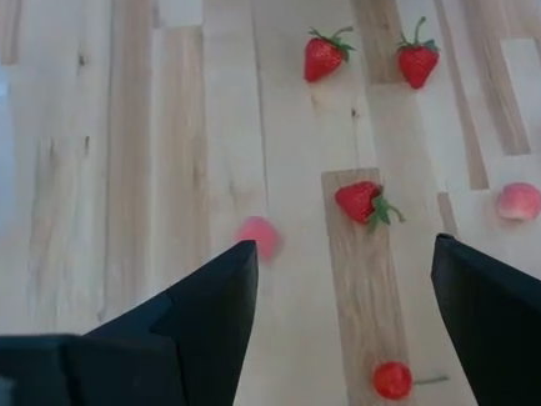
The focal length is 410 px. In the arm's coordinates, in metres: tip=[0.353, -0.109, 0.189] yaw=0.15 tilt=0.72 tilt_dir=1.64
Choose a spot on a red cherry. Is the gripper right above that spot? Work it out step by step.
Red cherry: at (394, 374)
Spot straight below the gripper: (302, 309)
Offset right in the image ≈ 0.059 m
Offset up in the image ≈ -0.042 m
Image right, in the arm's axes = (cos(yaw), sin(yaw)) = (cos(0.15), sin(0.15)) = (0.989, 0.149)
Image up, in the arm's axes = (-sin(yaw), cos(yaw)) = (-0.149, 0.989)
Move = offset right * image right + offset up * image up = 0.059 * (0.989, 0.149) + (-0.042) * (-0.149, 0.989) = (0.065, -0.033) m
Goal = tip + move = (0.353, -0.109) + (0.065, -0.033) = (0.418, -0.142) m
Distance to move = sqrt(0.065^2 + (-0.033)^2) = 0.073 m
Lined up (within 0.02 m)? 0.073 >= 0.02, so no
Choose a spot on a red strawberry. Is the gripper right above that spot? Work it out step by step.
Red strawberry: at (419, 55)
Spot straight below the gripper: (302, 309)
Offset right in the image ≈ 0.092 m
Offset up in the image ≈ 0.192 m
Image right, in the arm's axes = (cos(yaw), sin(yaw)) = (cos(0.15), sin(0.15)) = (0.989, 0.149)
Image up, in the arm's axes = (-sin(yaw), cos(yaw)) = (-0.149, 0.989)
Move = offset right * image right + offset up * image up = 0.092 * (0.989, 0.149) + 0.192 * (-0.149, 0.989) = (0.062, 0.204) m
Goal = tip + move = (0.353, -0.109) + (0.062, 0.204) = (0.415, 0.095) m
Distance to move = sqrt(0.062^2 + 0.204^2) = 0.213 m
Lined up (within 0.02 m)? 0.213 >= 0.02, so no
